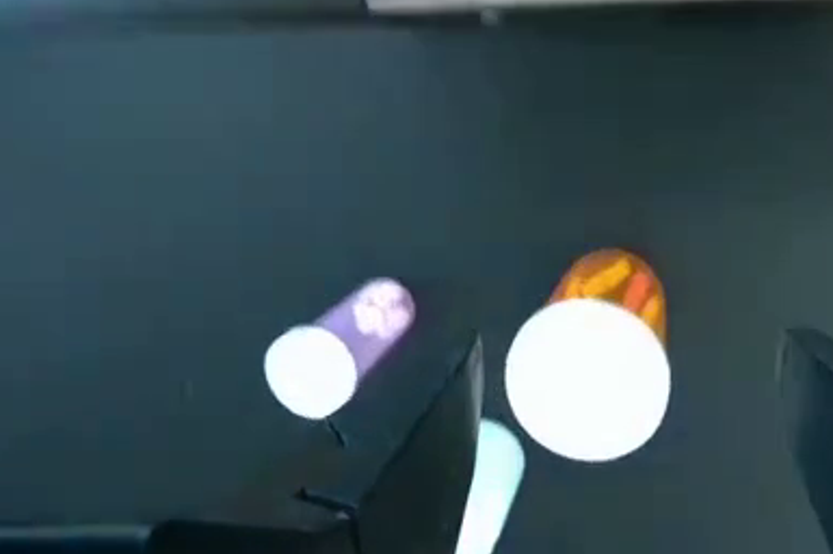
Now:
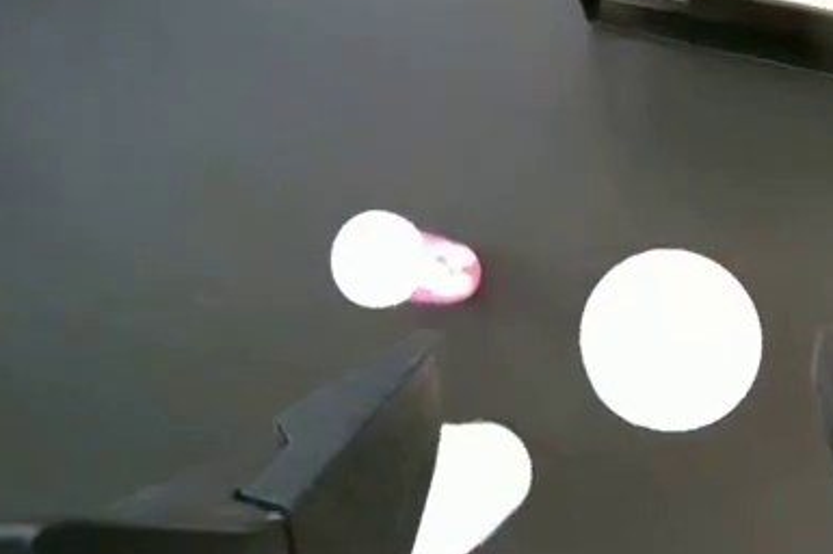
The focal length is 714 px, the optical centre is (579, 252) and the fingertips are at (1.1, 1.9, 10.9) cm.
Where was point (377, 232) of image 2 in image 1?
[301, 353]
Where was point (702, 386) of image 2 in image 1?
[622, 406]
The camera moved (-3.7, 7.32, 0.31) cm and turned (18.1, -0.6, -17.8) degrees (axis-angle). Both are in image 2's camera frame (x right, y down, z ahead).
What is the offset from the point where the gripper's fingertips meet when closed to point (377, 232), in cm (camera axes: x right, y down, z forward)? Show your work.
Same point in image 1: (301, 353)
Lens distortion: small
Without the rotation = (301, 353) rotated by (-18.1, 0.6, 17.8) degrees = (232, 496)
Shift in y = 496 - 232 = 264 px
Pixels from centre = 496 - 252 = 244 px
Depth = (focal length * move down - pixels from centre * move ahead) / shift = (714 * 7.32 - 244 * 0.31) / 264 = (5226.48 - 75.64) / 264 = 5150.84 / 264 = 19.5 cm
Right of the camera = (x - centre x) * depth / focal length = (377 - 579) * 19.5 / 714 = -5.5 cm
Down from the camera = (y - centre y) * depth / focal length = (232 - 252) * 19.5 / 714 = -0.5 cm
Offset = (right, down, depth) - fingertips = (-5.5, -0.5, 19.5) - (1.1, 1.9, 10.9) = (-6.6, -2.4, 8.6) cm
Would the fingertips close on that exact spot? no
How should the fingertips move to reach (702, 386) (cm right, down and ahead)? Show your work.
Same point in image 1: (622, 406)
Lens distortion: small
Without the rotation = (622, 406) rotated by (-18.1, 0.6, 17.8) degrees = (542, 673)
Shift in y = 673 - 386 = 287 px
Pixels from centre = 673 - 252 = 421 px
Depth = (focal length * move down - pixels from centre * move ahead) / shift = (714 * 7.32 - 421 * 0.31) / 287 = (5226.48 - 130.51) / 287 = 5095.97 / 287 = 17.8 cm
Right of the camera = (x - centre x) * depth / focal length = (702 - 579) * 17.8 / 714 = 3.1 cm
Down from the camera = (y - centre y) * depth / focal length = (386 - 252) * 17.8 / 714 = 3.3 cm
Offset = (right, down, depth) - fingertips = (3.1, 3.3, 17.8) - (1.1, 1.9, 10.9) = (2.0, 1.4, 6.9) cm
Would the fingertips close on that exact spot? no
